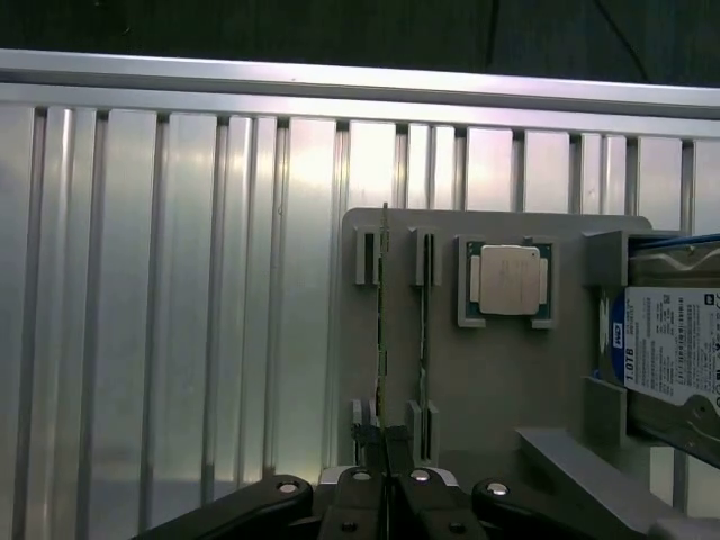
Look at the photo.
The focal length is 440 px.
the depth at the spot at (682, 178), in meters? Depth: 0.308 meters.
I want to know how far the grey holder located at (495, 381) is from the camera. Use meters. Approximately 0.287 meters.
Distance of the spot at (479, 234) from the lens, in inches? Roughly 11.4 inches.
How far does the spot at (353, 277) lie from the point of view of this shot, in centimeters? It's 28.8 centimeters away.
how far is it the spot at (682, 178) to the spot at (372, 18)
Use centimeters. They're about 106.9 centimeters apart.
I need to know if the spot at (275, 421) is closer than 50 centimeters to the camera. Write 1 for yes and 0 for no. 1
